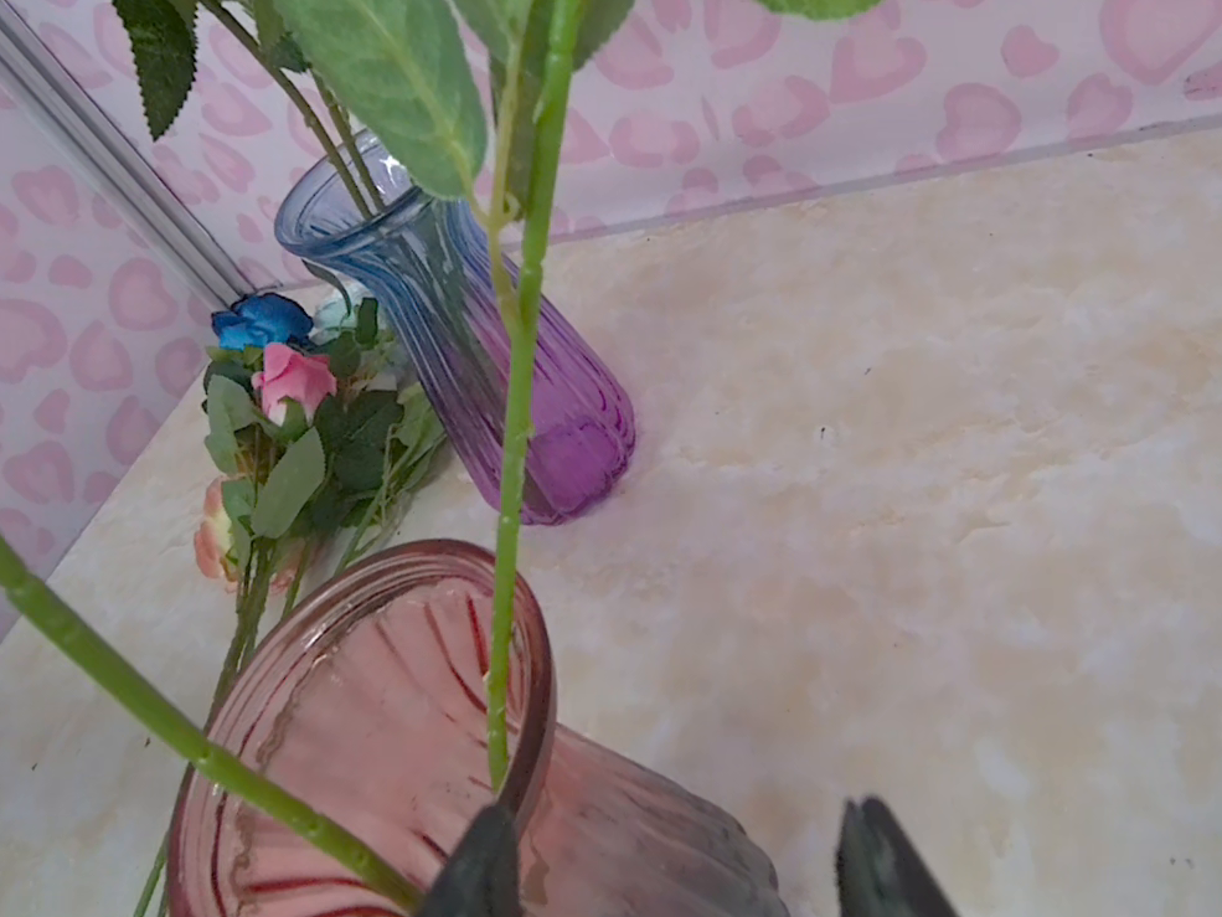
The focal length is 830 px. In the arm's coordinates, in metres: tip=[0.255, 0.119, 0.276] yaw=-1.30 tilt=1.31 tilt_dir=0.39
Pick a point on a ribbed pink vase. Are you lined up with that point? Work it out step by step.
Ribbed pink vase: at (365, 607)
Spot straight below the gripper: below the image
Gap right in the image ≈ -0.115 m
Gap up in the image ≈ 0.092 m
Image right, in the arm's axes = (cos(yaw), sin(yaw)) = (cos(-1.30), sin(-1.30)) = (0.267, -0.964)
Image up, in the arm's axes = (-sin(yaw), cos(yaw)) = (0.964, 0.267)
Move = gap right × image right + gap up × image up = -0.115 × (0.267, -0.964) + 0.092 × (0.964, 0.267) = (0.058, 0.135) m
Goal = tip + move = (0.255, 0.119) + (0.058, 0.135) = (0.313, 0.254) m
Length of the move = √(0.058² + 0.135²) = 0.147 m
Lined up (within 0.02 m)? 0.147 ≥ 0.02, so no
